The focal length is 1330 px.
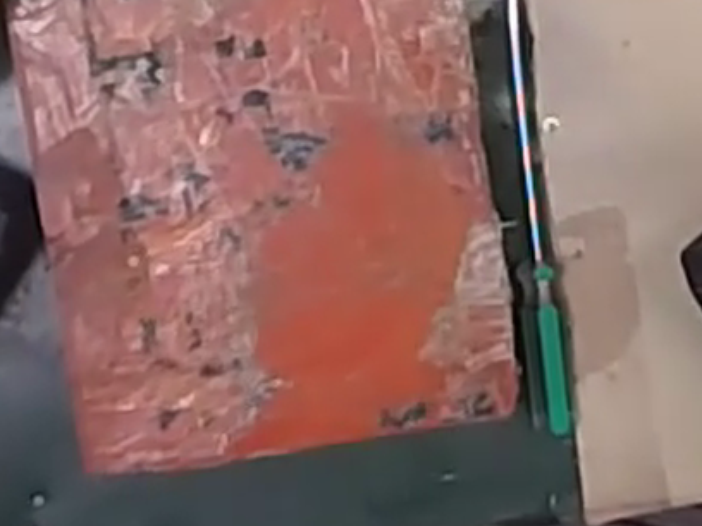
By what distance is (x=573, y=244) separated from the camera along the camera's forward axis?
42.6cm

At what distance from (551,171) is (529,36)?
0.044 meters

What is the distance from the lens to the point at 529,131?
417mm

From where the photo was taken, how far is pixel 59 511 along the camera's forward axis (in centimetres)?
43.8

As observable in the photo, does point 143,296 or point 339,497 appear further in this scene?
point 339,497

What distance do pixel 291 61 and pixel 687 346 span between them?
0.162 meters

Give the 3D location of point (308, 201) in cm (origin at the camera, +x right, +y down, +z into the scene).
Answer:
(-1.2, -1.8, 38.5)

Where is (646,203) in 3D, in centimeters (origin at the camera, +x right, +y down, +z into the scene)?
(9.5, -1.9, 42.4)

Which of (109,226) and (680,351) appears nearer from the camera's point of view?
(109,226)

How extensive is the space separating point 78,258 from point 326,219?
0.072 meters

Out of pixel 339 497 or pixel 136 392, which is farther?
pixel 339 497

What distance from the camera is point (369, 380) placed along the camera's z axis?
0.393 meters

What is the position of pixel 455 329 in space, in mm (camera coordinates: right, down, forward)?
(31, 19, 389)

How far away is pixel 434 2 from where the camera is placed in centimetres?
37.3

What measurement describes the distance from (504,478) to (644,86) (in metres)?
0.134

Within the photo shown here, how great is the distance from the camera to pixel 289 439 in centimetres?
39.4

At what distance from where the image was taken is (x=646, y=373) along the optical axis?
0.432 m

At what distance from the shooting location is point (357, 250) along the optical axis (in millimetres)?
387

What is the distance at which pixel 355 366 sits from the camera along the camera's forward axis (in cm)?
39.2

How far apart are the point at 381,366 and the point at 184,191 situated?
7.7 centimetres

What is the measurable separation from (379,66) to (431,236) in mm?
52
